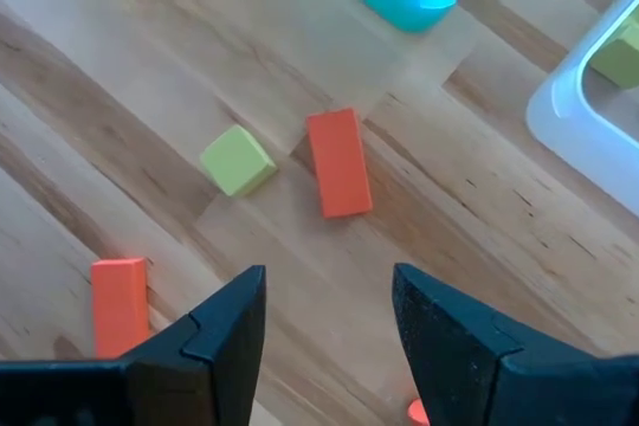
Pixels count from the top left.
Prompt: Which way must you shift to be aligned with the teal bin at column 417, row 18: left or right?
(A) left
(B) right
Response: (B)

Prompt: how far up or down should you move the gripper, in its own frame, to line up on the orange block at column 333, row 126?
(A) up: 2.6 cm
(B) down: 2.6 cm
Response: (A)

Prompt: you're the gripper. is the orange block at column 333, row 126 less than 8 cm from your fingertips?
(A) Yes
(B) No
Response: (B)

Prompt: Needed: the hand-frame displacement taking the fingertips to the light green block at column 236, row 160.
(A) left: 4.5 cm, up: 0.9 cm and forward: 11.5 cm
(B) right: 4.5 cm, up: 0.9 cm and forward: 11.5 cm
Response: (A)

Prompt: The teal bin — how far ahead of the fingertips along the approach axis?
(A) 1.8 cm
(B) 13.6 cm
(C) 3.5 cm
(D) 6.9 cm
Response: (B)

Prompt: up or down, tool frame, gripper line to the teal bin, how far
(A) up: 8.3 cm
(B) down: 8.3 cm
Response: (A)

